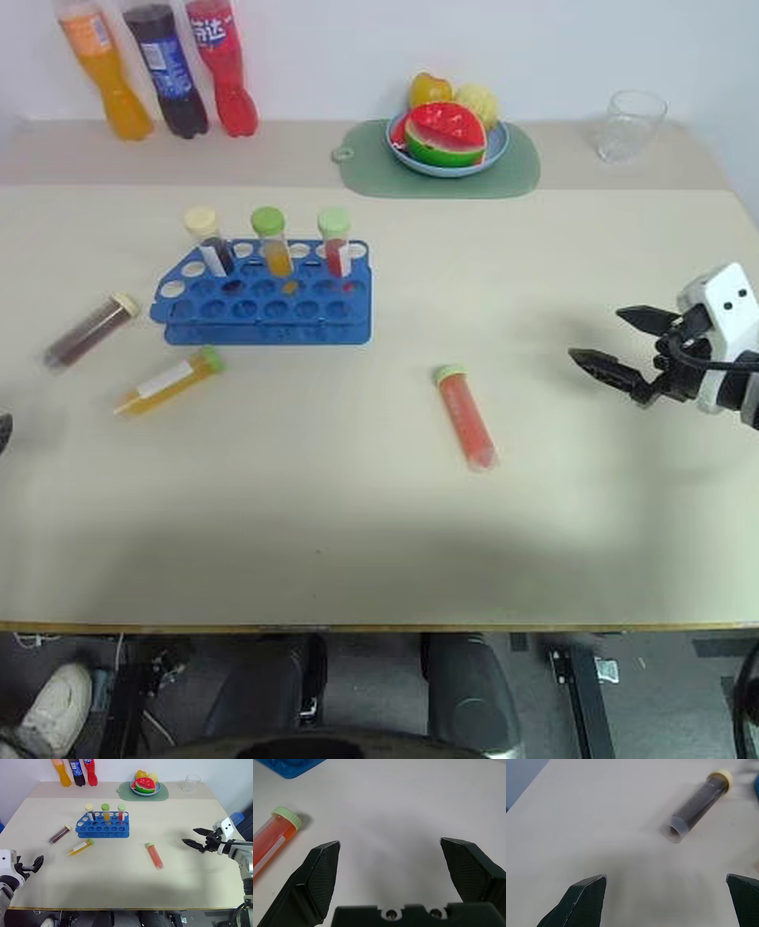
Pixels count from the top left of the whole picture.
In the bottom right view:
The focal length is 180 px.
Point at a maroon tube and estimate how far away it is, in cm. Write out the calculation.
Pixel: (698, 806)
Endpoints: (689, 798), (705, 812)
Apparent size = √((705 - 689)² + (812 - 798)²) = 21 px
True size ≈ 2.4 cm
Depth = focal length × true size / apparent size = 180 × 2.4 / 21 = 20.6 cm
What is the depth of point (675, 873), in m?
0.173
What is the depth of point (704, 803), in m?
0.195
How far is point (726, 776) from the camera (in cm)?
21.3
